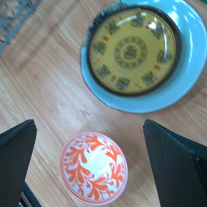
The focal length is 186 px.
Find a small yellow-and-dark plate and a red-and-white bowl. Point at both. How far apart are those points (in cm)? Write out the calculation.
Small yellow-and-dark plate: pixel (132, 49), depth ≈ 30.9 cm
Red-and-white bowl: pixel (93, 167), depth ≈ 33.5 cm
Gap in the image plane ≈ 21.6 cm
Depth gap = 33.5 − 30.9 = 2.6 cm
Total distance = √(gap in the image plane² + depth gap²) = √(21.6² + 2.6²) = 21.8 cm
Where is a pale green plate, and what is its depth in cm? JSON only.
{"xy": [191, 64], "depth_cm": 27.0}
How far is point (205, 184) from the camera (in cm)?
6.8
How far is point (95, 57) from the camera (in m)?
0.327
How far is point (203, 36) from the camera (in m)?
0.265
